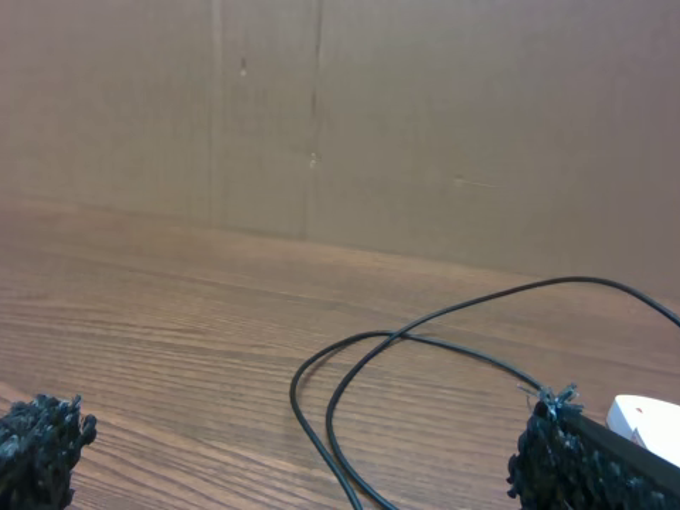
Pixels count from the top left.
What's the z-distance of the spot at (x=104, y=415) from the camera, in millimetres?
The spot at (x=104, y=415) sits about 328 millimetres away.

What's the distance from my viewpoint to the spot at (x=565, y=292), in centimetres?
Close to 57.2 centimetres.

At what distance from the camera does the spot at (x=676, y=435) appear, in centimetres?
It's roughly 32.8 centimetres from the lens.

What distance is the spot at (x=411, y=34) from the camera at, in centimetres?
About 53.4 centimetres.

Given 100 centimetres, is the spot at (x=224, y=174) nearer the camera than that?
Yep.

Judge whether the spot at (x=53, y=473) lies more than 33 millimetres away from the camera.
Yep.

